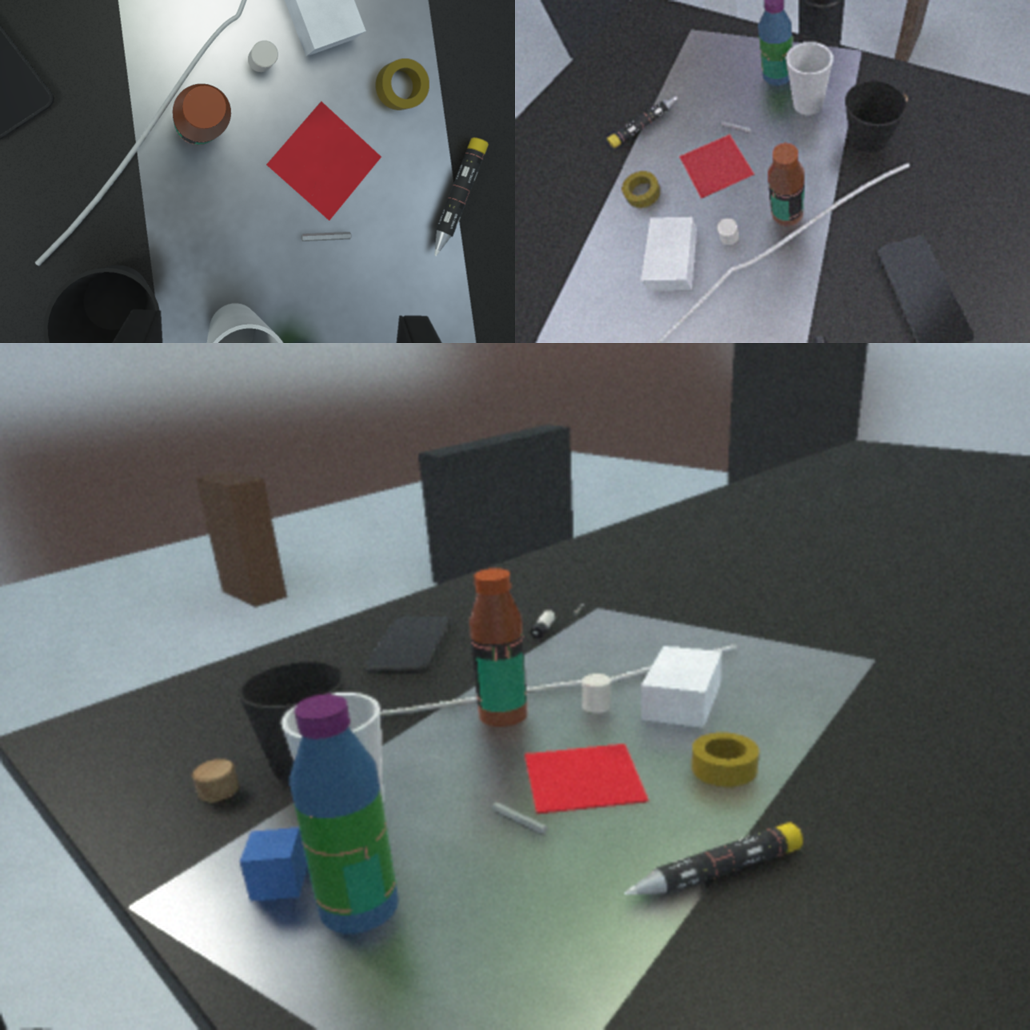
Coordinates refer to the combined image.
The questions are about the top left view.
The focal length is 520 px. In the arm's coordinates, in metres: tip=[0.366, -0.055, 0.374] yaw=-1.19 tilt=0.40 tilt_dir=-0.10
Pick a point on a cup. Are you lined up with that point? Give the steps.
Cup: pixel (244, 337)
Where the gripper would land: (204, 206)
Gap right in the image ≈ 0.041 m
Gap up in the image ≈ -0.123 m
Image right, in the arm's axes = (cos(yaw), sin(yaw)) = (cos(-1.19), sin(-1.19)) = (0.372, -0.928)
Image up, in the arm's axes = (-sin(yaw), cos(yaw)) = (0.928, 0.372)
Move = gap right · image right + gap up · image up = 0.041 · (0.372, -0.928) + (-0.123) · (0.928, 0.372) = (-0.099, -0.084) m
Target = tip + move = (0.366, -0.055) + (-0.099, -0.084) = (0.267, -0.139) m
Distance to move = √((-0.099)² + (-0.084)²) = 0.130 m
Lined up (within 0.02 m)? 0.130 ≥ 0.02, so no
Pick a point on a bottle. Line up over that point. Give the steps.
Bottle: pixel (201, 114)
Where the gripper would land: (204, 206)
Gap right in the image ≈ -0.010 m
Gap up in the image ≈ 0.076 m
Image right, in the arm's axes = (cos(yaw), sin(yaw)) = (cos(-1.19), sin(-1.19)) = (0.372, -0.928)
Image up, in the arm's axes = (-sin(yaw), cos(yaw)) = (0.928, 0.372)
Move = gap right · image right + gap up · image up = -0.010 · (0.372, -0.928) + 0.076 · (0.928, 0.372) = (0.067, 0.038) m
Target = tip + move = (0.366, -0.055) + (0.067, 0.038) = (0.433, -0.017) m
Distance to move = √(0.067² + 0.038²) = 0.077 m
Lined up to begin with (within 0.02 m)? 0.077 ≥ 0.02, so no
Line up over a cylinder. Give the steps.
Cylinder: pixel (262, 56)
Where the gripper would land: (204, 206)
Gap right in the image ≈ 0.047 m
Gap up in the image ≈ 0.143 m
Image right, in the arm's axes = (cos(yaw), sin(yaw)) = (cos(-1.19), sin(-1.19)) = (0.372, -0.928)
Image up, in the arm's axes = (-sin(yaw), cos(yaw)) = (0.928, 0.372)
Move = gap right · image right + gap up · image up = 0.047 · (0.372, -0.928) + 0.143 · (0.928, 0.372) = (0.150, 0.010) m
Target = tip + move = (0.366, -0.055) + (0.150, 0.010) = (0.516, -0.045) m
Distance to move = √(0.150² + 0.010²) = 0.150 m
Lined up to begin with (within 0.02 m)? 0.150 ≥ 0.02, so no
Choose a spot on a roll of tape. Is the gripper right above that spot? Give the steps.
Roll of tape: pixel (416, 77)
Where the gripper would land: (204, 206)
Gap right in the image ≈ 0.210 m
Gap up in the image ≈ 0.135 m
Image right, in the arm's axes = (cos(yaw), sin(yaw)) = (cos(-1.19), sin(-1.19)) = (0.372, -0.928)
Image up, in the arm's axes = (-sin(yaw), cos(yaw)) = (0.928, 0.372)
Move = gap right · image right + gap up · image up = 0.210 · (0.372, -0.928) + 0.135 · (0.928, 0.372) = (0.203, -0.145) m
Target = tip + move = (0.366, -0.055) + (0.203, -0.145) = (0.569, -0.200) m
Distance to move = √(0.203² + (-0.145)²) = 0.249 m
Lined up (within 0.02 m)? 0.249 ≥ 0.02, so no
